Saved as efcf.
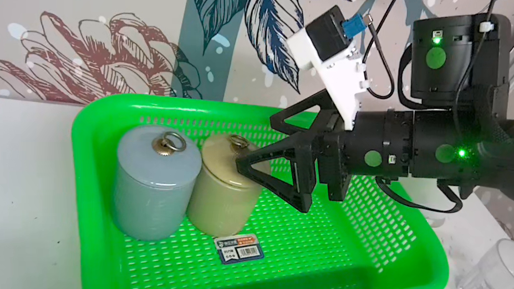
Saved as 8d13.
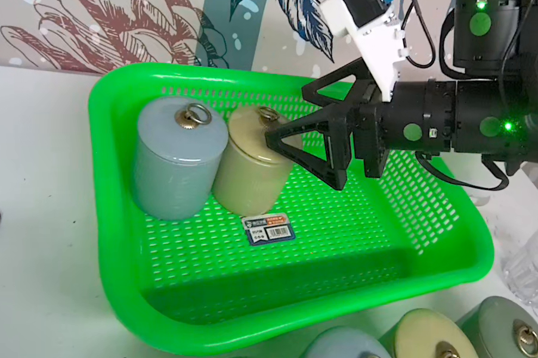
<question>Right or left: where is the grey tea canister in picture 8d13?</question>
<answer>left</answer>
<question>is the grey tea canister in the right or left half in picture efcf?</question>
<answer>left</answer>
